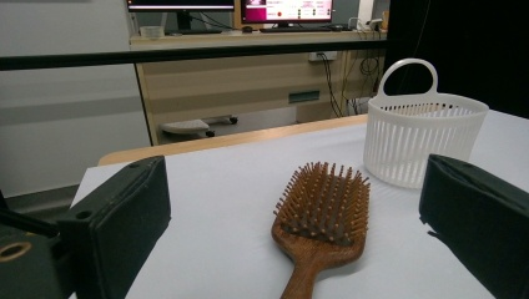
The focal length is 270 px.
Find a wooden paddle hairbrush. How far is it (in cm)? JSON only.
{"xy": [320, 223], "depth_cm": 23.8}
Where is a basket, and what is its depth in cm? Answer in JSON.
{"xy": [424, 123], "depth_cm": 28.7}
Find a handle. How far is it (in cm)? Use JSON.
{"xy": [411, 60], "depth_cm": 35.2}
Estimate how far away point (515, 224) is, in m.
0.06
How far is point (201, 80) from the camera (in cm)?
139.0
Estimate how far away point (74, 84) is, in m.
1.17
